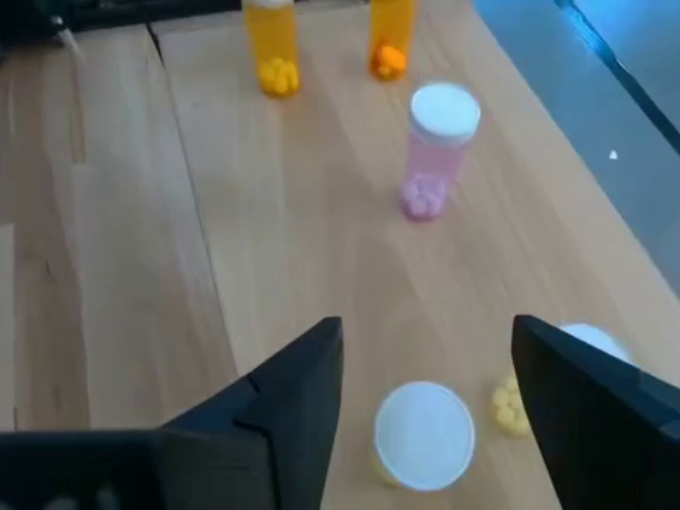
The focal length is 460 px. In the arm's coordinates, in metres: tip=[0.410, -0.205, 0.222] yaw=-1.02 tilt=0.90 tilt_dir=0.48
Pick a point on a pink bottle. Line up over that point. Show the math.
Pink bottle: pixel (444, 104)
Spot straight below the gripper: (398, 410)
Offset right in the picture ≈ 0.011 m
Offset up in the picture ≈ 0.098 m
Picture right, in the arm's axes = (cos(yaw), sin(yaw)) = (cos(-1.02), sin(-1.02)) = (0.523, -0.852)
Picture up, in the arm's axes = (-sin(yaw), cos(yaw)) = (0.852, 0.523)
Move = offset right × picture right + offset up × picture up = 0.011 × (0.523, -0.852) + 0.098 × (0.852, 0.523) = (0.089, 0.042) m
Target = tip + move = (0.410, -0.205) + (0.089, 0.042) = (0.499, -0.163) m
Length of the move = √(0.089² + 0.042²) = 0.098 m
Already lined up (within 0.02 m)? 0.098 ≥ 0.02, so no
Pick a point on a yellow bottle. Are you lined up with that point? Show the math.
Yellow bottle: pixel (264, 40)
Spot straight below the gripper: (398, 410)
Offset right in the picture ≈ -0.070 m
Offset up in the picture ≈ 0.165 m
Picture right, in the arm's axes = (cos(yaw), sin(yaw)) = (cos(-1.02), sin(-1.02)) = (0.523, -0.852)
Picture up, in the arm's axes = (-sin(yaw), cos(yaw)) = (0.852, 0.523)
Move = offset right × picture right + offset up × picture up = -0.070 × (0.523, -0.852) + 0.165 × (0.852, 0.523) = (0.104, 0.146) m
Target = tip + move = (0.410, -0.205) + (0.104, 0.146) = (0.514, -0.059) m
Length of the move = √(0.104² + 0.146²) = 0.179 m
Lined up (within 0.02 m)? 0.179 ≥ 0.02, so no
